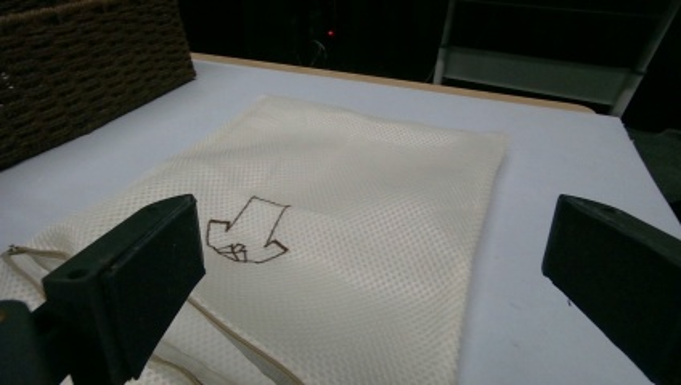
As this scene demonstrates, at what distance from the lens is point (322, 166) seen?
300 mm

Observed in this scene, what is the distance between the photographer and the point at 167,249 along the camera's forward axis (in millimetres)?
74

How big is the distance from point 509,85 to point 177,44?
1.461 meters

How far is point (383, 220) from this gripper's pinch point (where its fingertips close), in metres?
0.148

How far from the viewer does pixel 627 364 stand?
0.187 meters

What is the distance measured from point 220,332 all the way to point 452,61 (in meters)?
1.654

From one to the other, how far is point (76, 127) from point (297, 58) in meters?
1.571

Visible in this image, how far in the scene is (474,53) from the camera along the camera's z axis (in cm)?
153.8

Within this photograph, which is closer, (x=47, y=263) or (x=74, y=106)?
(x=47, y=263)

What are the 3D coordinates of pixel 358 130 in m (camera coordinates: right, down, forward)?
(0.020, -0.065, 0.370)

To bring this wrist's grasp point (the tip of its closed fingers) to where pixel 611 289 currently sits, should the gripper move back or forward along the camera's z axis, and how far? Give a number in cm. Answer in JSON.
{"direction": "back", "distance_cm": 3.8}

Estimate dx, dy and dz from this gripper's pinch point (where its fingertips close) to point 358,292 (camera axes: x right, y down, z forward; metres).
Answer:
(0.003, 0.055, 0.102)

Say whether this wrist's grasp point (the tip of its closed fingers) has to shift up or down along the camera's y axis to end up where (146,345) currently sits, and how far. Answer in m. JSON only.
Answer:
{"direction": "down", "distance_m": 0.023}

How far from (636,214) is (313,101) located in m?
0.342

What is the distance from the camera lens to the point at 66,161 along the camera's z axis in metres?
0.343

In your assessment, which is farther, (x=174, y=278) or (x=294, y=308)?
(x=294, y=308)

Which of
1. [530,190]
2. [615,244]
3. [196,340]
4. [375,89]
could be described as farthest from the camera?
[375,89]

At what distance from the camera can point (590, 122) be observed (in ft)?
1.325

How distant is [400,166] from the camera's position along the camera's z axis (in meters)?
0.318

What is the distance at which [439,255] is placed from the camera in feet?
0.755

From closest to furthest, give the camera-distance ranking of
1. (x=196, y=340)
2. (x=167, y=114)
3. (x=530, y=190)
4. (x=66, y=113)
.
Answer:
(x=196, y=340) → (x=530, y=190) → (x=66, y=113) → (x=167, y=114)

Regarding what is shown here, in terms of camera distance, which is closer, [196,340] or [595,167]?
[196,340]

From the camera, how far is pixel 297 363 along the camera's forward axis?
170 millimetres

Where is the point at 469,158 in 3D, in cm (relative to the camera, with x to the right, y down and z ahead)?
(12.1, -3.2, 32.4)

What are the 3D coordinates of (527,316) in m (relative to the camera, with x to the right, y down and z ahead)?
(0.113, 0.075, 0.208)

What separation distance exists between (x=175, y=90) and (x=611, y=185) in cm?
51.8

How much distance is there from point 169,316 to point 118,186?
11.37 inches
